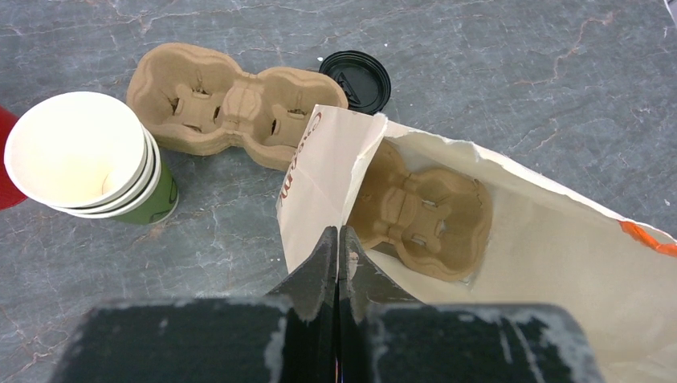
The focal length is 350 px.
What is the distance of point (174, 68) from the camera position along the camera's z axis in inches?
14.62

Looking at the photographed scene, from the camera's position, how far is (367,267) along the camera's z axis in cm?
9.9

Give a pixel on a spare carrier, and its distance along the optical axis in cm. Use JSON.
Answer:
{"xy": [230, 99], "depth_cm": 34.6}

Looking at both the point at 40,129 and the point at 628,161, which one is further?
the point at 628,161

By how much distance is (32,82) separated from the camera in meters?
0.398

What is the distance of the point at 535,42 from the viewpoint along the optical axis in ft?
1.746

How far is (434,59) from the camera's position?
1.618ft

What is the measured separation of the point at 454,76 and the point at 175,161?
1.267ft

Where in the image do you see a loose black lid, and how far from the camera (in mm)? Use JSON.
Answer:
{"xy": [357, 79], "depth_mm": 445}

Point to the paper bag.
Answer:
(552, 264)

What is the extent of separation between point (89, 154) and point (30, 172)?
3.7cm

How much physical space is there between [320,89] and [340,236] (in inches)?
10.60

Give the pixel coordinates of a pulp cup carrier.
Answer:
[420,211]

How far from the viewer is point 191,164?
400 mm

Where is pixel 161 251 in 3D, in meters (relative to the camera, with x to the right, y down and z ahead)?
(-0.188, 0.064, 0.371)

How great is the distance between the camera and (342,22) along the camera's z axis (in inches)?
19.12

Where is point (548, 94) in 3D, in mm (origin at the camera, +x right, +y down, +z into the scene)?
(313, -145, 509)

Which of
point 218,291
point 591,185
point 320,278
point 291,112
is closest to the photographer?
point 320,278

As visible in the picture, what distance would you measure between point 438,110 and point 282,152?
0.243m

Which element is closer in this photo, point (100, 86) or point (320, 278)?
point (320, 278)

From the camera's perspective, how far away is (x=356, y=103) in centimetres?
43.2
